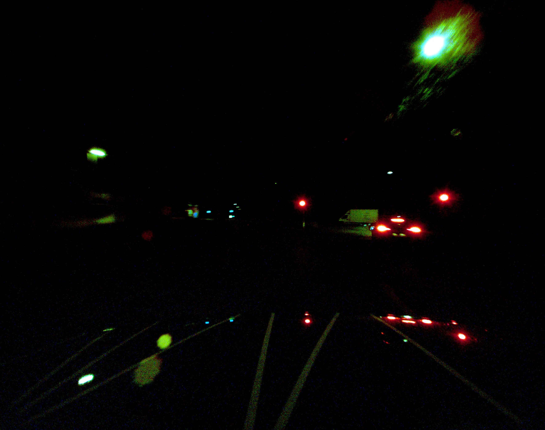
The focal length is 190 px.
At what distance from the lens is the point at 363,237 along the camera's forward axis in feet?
60.3

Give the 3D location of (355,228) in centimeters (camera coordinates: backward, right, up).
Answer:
(-3229, 1387, -198)

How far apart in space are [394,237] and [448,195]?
66876mm

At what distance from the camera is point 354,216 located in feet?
111

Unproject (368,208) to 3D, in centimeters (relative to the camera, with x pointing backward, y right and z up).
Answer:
(-4542, 2247, 207)

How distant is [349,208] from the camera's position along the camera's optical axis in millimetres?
47372

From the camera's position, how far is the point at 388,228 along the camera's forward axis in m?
8.87

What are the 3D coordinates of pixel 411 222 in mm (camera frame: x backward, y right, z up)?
(-41657, 30058, -1128)

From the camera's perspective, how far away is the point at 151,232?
15.8 m

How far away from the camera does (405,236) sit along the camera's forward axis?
8234 millimetres

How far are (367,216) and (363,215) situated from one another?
742 mm

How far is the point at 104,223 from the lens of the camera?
1622cm

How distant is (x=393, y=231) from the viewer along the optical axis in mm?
8456

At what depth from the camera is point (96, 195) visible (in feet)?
49.8
